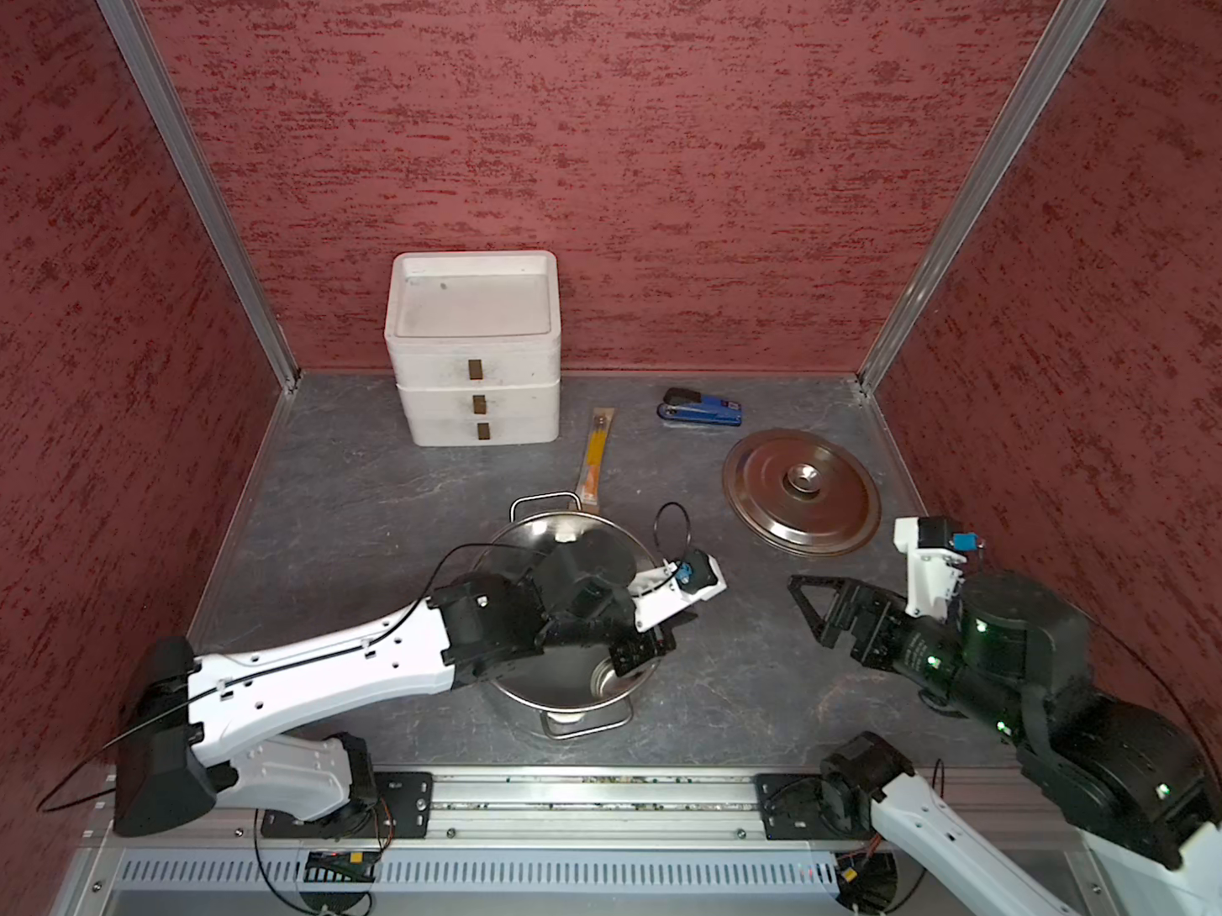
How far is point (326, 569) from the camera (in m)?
0.961
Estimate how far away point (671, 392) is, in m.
1.137
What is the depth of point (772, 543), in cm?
99.4
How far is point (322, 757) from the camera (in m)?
0.610
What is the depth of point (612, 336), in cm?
120.0
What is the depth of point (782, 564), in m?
0.971
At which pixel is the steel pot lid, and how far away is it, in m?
(803, 492), 1.038 m
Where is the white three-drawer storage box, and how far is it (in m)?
(473, 339), 0.931 m
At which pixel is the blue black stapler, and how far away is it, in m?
(682, 404), 1.186 m
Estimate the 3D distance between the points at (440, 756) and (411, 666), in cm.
41.5
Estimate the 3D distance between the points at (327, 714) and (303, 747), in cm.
18.2
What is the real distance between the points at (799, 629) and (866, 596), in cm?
39.9
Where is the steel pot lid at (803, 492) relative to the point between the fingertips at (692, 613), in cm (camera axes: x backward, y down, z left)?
-38.4, -9.1, -27.6
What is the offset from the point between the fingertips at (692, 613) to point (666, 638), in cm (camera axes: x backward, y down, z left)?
8.4, -0.3, 4.4
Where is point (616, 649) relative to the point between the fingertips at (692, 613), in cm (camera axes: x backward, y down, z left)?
5.2, 1.9, 8.8
